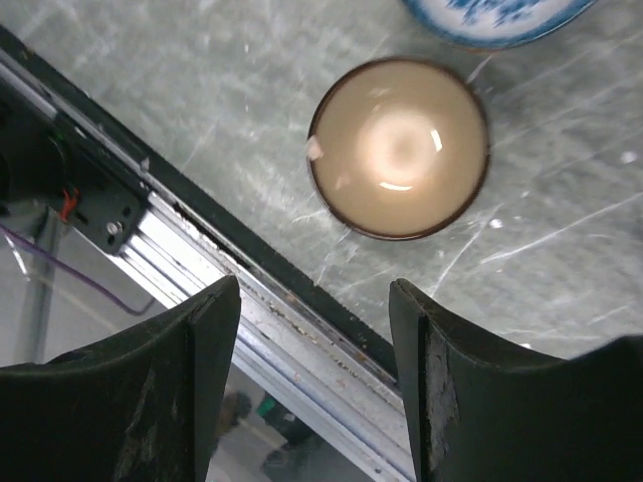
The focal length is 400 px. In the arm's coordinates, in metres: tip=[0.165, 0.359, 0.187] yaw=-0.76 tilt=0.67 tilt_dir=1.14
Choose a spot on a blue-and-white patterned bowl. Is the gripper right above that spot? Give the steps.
Blue-and-white patterned bowl: at (476, 24)
Going straight down, the gripper lands at: (371, 217)
Offset right in the picture ~ 0.059 m
Offset up in the picture ~ 0.119 m
Picture right, in the arm's axes = (cos(yaw), sin(yaw)) = (cos(-0.76), sin(-0.76)) = (0.725, -0.689)
Picture up, in the arm's axes = (-sin(yaw), cos(yaw)) = (0.689, 0.725)
Move = offset right * picture right + offset up * picture up = 0.059 * (0.725, -0.689) + 0.119 * (0.689, 0.725) = (0.125, 0.046) m
Goal = tip + move = (0.165, 0.359) + (0.125, 0.046) = (0.290, 0.405) m
Distance to move = sqrt(0.125**2 + 0.046**2) = 0.133 m
Lined up (within 0.02 m)? 0.133 >= 0.02, so no
